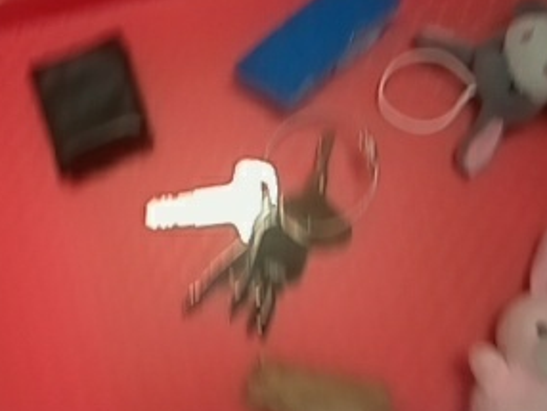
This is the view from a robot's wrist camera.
camera range to the surface at [146, 62]: 28.0 cm
Distance (the surface at [169, 348], the surface at [215, 52]): 13.1 cm
the surface at [150, 308] / the surface at [211, 291] distance: 2.7 cm
